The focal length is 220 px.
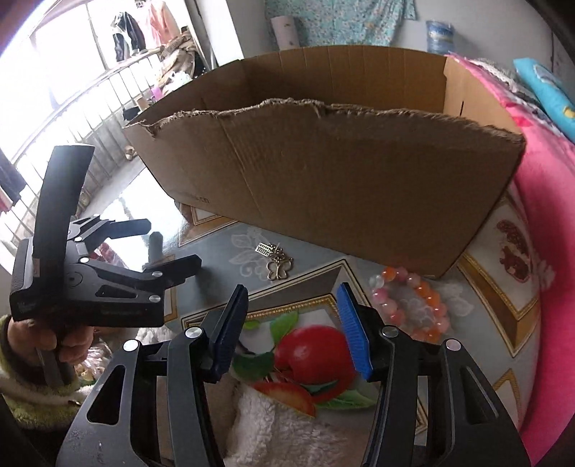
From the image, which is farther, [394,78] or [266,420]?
[394,78]

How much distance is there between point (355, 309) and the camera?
0.305ft

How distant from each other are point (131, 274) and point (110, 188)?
2202mm

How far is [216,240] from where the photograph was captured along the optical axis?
202mm

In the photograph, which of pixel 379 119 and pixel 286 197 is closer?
pixel 379 119

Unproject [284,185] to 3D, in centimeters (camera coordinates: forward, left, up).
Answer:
(12.3, 0.6, 2.8)

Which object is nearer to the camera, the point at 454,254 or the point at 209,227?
the point at 454,254

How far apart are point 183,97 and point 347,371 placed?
1.038 feet

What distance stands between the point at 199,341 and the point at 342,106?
0.104 metres

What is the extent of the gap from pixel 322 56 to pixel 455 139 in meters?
0.253

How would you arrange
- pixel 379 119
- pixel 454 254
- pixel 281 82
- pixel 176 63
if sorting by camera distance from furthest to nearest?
pixel 176 63, pixel 281 82, pixel 454 254, pixel 379 119

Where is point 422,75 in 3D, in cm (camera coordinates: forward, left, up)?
(17.5, -14.9, 18.7)

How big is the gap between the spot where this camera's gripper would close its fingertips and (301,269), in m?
0.040

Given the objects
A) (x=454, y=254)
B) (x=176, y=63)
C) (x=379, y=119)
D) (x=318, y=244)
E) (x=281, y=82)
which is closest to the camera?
(x=379, y=119)

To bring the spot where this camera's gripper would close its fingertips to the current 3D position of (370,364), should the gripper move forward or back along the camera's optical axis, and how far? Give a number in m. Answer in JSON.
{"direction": "back", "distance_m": 0.064}

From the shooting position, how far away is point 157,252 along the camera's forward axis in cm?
21.0

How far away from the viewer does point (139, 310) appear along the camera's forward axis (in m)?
0.103

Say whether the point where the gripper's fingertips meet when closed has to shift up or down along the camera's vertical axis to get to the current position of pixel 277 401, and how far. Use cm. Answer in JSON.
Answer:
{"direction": "down", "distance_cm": 7.0}

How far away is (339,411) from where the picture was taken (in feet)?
0.329

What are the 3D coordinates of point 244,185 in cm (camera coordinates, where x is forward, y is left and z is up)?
(14.2, 3.3, 3.3)

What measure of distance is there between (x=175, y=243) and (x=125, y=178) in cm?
200.0

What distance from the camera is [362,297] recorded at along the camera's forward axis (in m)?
0.144

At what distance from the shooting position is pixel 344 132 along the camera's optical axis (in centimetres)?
7.8

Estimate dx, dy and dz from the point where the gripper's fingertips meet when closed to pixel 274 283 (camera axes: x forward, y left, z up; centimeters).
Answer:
(3.6, 1.6, -0.1)

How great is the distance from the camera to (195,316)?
0.159 meters

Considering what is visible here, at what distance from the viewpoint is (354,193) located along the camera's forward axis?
0.338ft

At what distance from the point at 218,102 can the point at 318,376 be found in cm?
33.0
